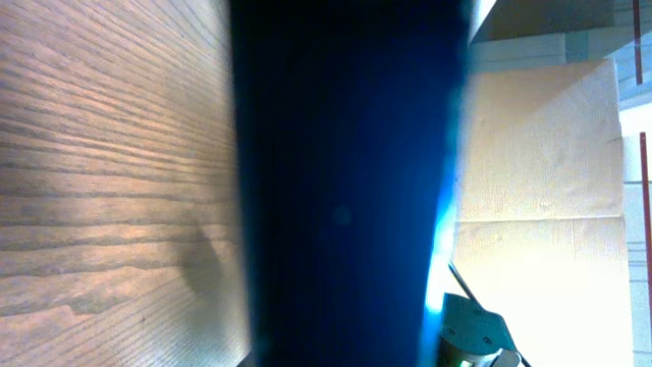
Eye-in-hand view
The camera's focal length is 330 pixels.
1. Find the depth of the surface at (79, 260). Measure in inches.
7 inches
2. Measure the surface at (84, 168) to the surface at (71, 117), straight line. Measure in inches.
1 inch
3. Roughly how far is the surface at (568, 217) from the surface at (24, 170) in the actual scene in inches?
44 inches
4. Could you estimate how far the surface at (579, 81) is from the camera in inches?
35 inches
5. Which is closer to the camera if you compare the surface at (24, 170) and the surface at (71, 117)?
the surface at (24, 170)
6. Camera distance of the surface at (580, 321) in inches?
36 inches
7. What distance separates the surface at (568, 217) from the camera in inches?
36 inches
